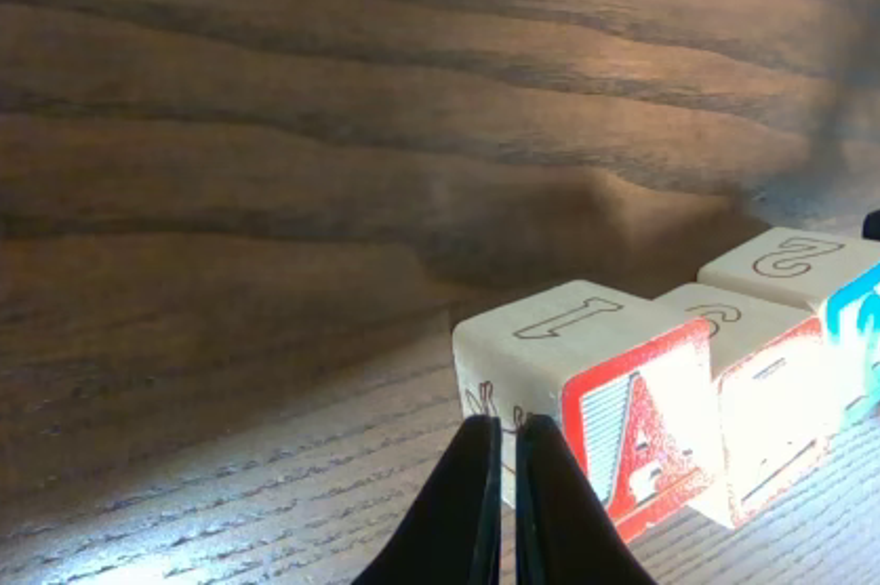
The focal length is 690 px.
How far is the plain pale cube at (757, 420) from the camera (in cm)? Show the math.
Real size: about 3.7 cm
Edge pixels: (736, 294), (770, 499)
Size in pixels = sqrt((770 - 736)^2 + (499 - 294)^2) = 208 px
Distance from the camera = focal length * real size / size in pixels = 690 * 3.7 / 208 = 12.3 cm
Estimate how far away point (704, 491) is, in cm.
11.5
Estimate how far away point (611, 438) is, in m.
0.097
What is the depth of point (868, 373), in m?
0.135
